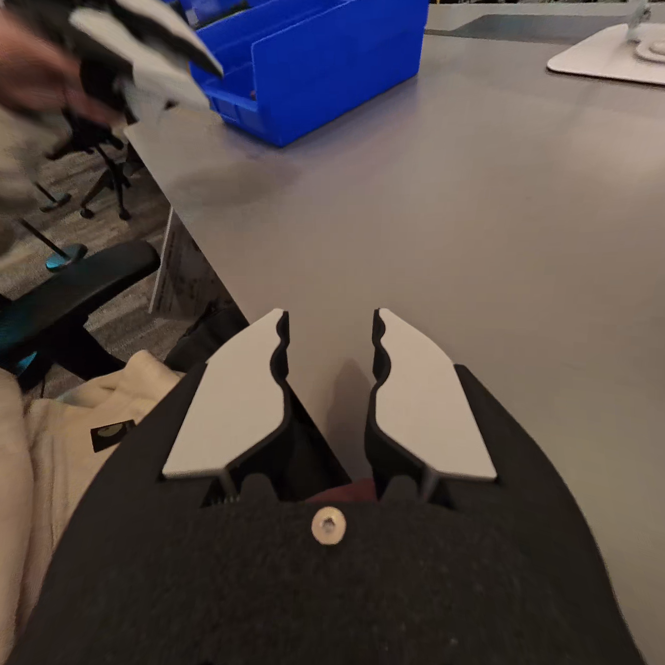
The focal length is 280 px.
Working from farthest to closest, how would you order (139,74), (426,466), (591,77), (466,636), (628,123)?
1. (591,77)
2. (628,123)
3. (139,74)
4. (426,466)
5. (466,636)

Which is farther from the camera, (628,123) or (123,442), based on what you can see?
(628,123)

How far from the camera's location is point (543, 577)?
0.153 ft

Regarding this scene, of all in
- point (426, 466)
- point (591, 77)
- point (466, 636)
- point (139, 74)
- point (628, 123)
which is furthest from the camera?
point (591, 77)

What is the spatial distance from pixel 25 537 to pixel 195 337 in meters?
0.24

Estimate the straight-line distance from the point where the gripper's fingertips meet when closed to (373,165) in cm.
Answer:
24.5

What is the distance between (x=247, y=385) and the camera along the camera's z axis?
8.3 centimetres

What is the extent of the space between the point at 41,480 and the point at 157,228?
1.96 meters

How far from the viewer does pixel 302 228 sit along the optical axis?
10.57 inches

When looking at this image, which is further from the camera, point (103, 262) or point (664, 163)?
point (103, 262)

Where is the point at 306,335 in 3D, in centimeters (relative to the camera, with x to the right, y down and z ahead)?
(-1.9, 0.2, 19.8)

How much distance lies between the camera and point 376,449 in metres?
0.07

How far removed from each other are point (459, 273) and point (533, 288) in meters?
0.05

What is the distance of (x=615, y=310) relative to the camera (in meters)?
0.17

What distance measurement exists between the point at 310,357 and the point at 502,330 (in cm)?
12.3

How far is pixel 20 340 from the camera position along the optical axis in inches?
12.05

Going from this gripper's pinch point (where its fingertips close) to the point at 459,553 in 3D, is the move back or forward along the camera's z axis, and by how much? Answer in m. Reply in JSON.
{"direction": "back", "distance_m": 0.098}

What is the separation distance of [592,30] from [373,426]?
2.219 ft

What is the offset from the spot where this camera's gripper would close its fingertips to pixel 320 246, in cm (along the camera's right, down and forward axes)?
(-1.0, -6.7, 10.6)

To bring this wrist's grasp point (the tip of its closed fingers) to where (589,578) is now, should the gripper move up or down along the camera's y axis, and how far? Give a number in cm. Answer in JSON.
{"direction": "down", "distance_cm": 5.1}

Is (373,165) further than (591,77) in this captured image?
No

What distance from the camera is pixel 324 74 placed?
0.34 m

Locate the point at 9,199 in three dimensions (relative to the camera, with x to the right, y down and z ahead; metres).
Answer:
(-0.329, -0.136, 0.284)

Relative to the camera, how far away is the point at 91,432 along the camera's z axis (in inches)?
10.48

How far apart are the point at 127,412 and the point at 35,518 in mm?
114

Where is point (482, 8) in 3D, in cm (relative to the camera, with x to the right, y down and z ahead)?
(30.4, -65.7, 56.6)

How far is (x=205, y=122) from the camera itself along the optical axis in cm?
48.4
